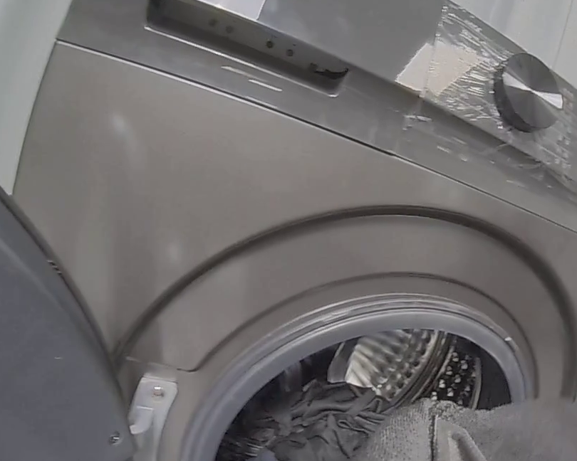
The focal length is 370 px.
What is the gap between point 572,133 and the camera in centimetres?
23.1

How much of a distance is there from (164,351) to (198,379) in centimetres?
2.9

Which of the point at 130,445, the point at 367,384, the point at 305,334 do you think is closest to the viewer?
the point at 130,445

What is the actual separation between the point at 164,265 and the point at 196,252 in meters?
0.020

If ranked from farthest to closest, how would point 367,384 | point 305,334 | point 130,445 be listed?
point 367,384
point 305,334
point 130,445

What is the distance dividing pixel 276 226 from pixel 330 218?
0.110 feet

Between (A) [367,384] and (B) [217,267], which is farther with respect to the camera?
(A) [367,384]

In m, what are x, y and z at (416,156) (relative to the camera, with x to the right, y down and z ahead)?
(0.078, -0.047, 0.221)

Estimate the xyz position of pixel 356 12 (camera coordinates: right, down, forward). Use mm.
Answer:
(33, -129, 198)

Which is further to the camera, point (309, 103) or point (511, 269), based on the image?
point (511, 269)

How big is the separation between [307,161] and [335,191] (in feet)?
0.080

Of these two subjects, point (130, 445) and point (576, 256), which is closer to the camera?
point (130, 445)

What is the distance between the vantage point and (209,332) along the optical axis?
0.239m

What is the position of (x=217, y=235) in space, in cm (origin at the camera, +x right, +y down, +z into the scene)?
(-4.1, 0.3, 22.1)

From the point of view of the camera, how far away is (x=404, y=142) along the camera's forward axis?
21.8 centimetres

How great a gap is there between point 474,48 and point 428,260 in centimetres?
15.4

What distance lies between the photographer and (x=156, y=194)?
0.213m

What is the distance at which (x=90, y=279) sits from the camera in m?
0.218

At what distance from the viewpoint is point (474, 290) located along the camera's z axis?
10.34 inches

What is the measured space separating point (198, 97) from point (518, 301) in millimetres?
283

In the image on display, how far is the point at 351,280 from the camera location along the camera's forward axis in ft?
0.806

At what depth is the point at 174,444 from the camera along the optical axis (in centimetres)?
24.8

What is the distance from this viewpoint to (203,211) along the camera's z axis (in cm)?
21.7
